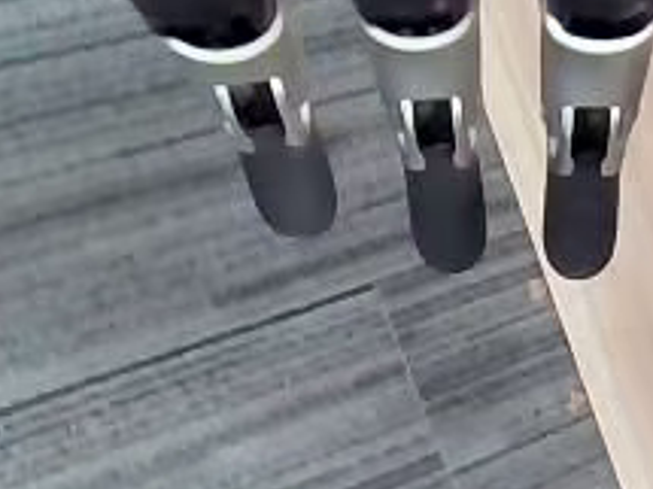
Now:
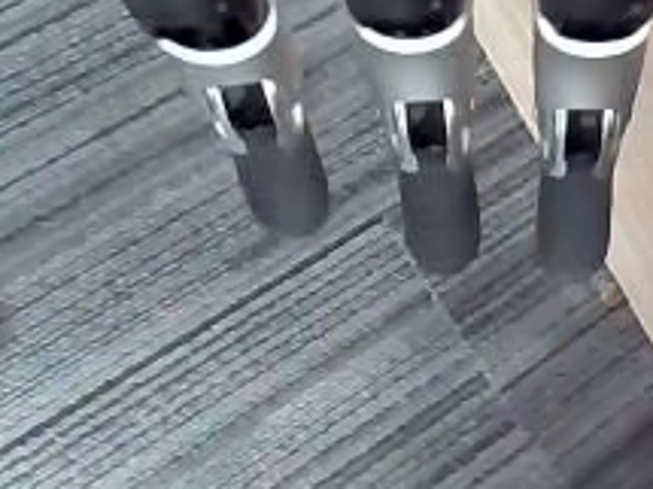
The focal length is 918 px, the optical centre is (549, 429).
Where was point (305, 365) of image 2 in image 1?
[267, 410]
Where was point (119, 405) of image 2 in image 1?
[73, 411]
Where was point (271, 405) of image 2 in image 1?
[224, 442]
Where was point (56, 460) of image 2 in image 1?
out of view
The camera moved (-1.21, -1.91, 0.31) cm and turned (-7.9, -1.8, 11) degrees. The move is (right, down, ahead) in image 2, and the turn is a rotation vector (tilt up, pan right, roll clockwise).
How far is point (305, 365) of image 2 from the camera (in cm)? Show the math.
In image 1: (267, 410)
Lens distortion: small
Corrected for the turn = (267, 410) rotated by (7.9, 1.8, -11) degrees = (285, 335)
Parallax in y = 335 - 365 = -30 px
Pixels from centre = 335 - 429 = -94 px
Depth = (focal length * move down - pixels from centre * move ahead) / parallax = (918 * (-1.91) - (-94) * 0.31) / (-30) = (-1753.38 - (-29.14)) / (-30) = -1724.24 / (-30) = 57.5 cm
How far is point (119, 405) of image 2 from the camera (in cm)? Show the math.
In image 1: (73, 411)
Lens distortion: small
Corrected for the turn = (73, 411) rotated by (7.9, 1.8, -11) degrees = (100, 373)
Parallax in y = 373 - 405 = -32 px
Pixels from centre = 373 - 429 = -56 px
Depth = (focal length * move down - pixels from centre * move ahead) / parallax = (918 * (-1.91) - (-56) * 0.31) / (-32) = (-1753.38 - (-17.36)) / (-32) = -1736.02 / (-32) = 54.3 cm
